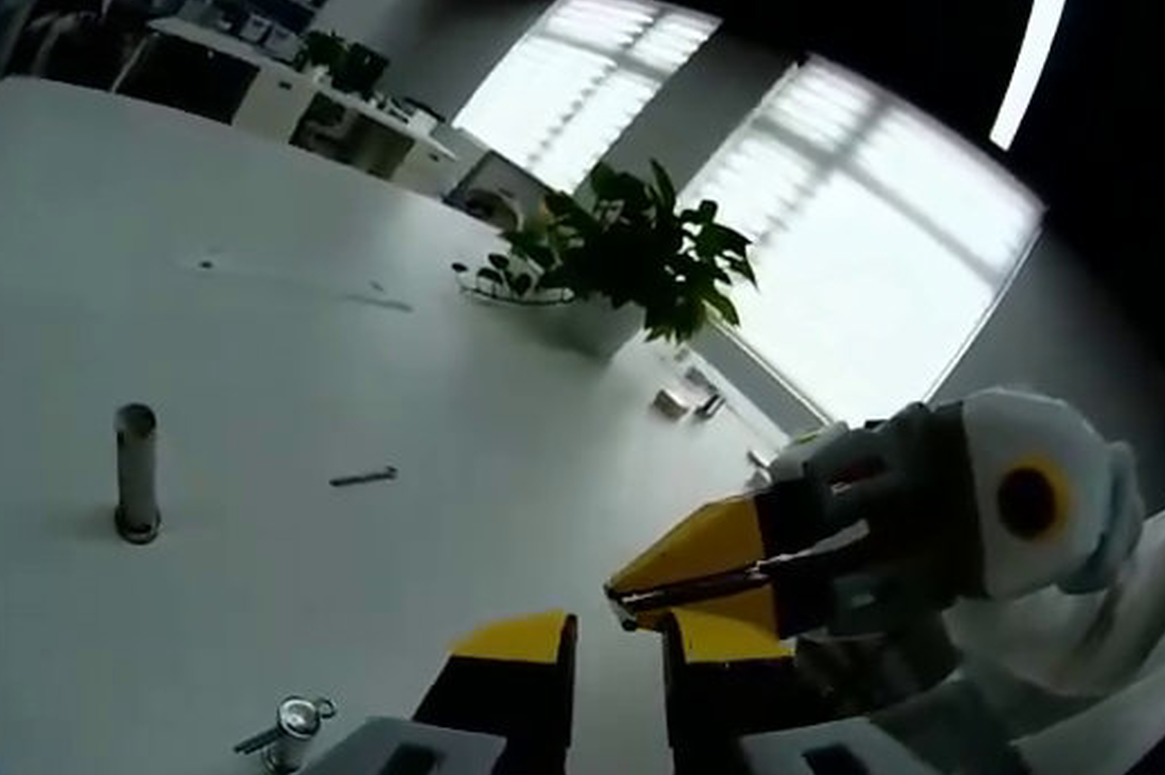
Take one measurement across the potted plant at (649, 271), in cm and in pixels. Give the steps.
Physical size ≈ 39.5 cm
Edge pixels: (542, 213), (738, 320)
Size in pixels = √((738 − 542)² + (320 − 213)²) = 223 px
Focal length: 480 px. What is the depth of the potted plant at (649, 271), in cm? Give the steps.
Distance = focal length × physical size / size in pixels = 480 × 39.5 / 223 = 85.0 cm
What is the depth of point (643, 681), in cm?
28.6
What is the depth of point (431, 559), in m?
0.260
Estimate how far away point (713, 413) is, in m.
1.127
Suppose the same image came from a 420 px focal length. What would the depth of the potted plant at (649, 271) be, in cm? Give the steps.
Distance = focal length × physical size / size in pixels = 420 × 39.5 / 223 = 74.4 cm
